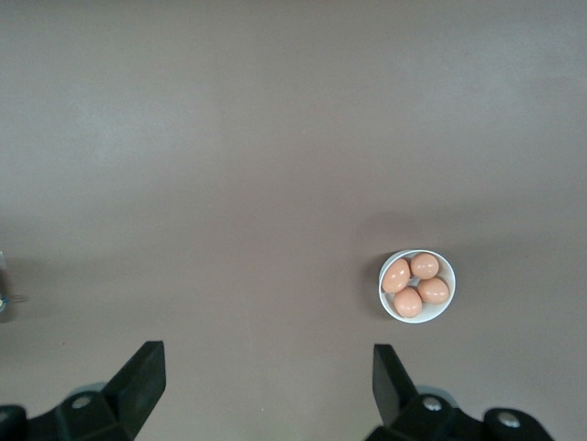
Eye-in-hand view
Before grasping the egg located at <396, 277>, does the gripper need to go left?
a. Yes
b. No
b.
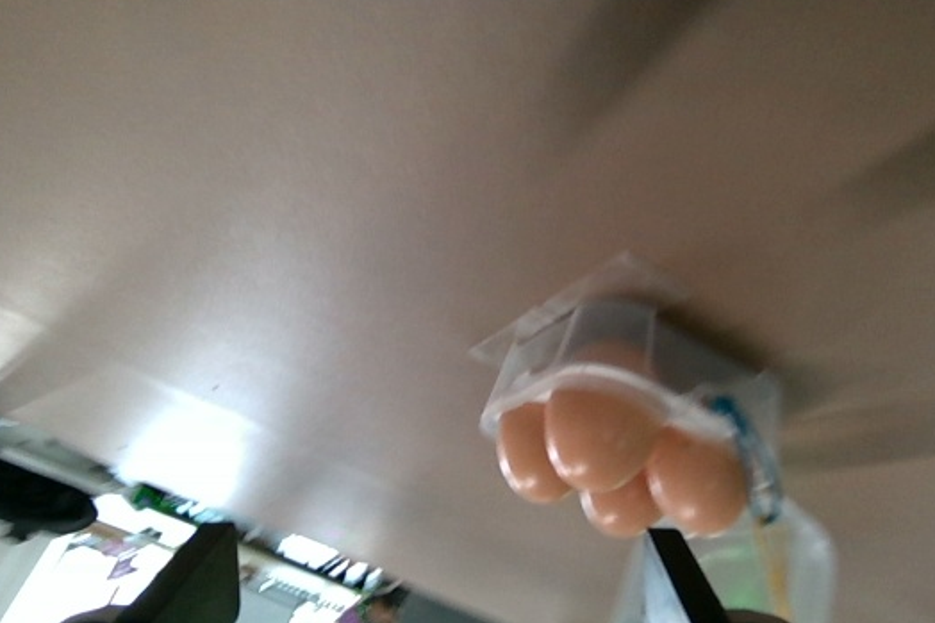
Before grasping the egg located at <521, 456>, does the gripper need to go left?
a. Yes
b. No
b.
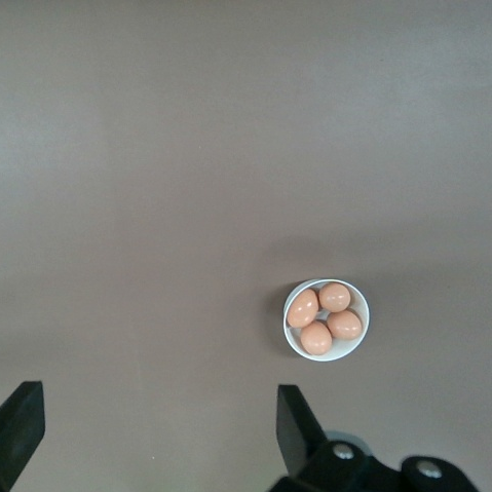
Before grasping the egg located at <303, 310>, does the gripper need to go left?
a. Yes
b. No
b.
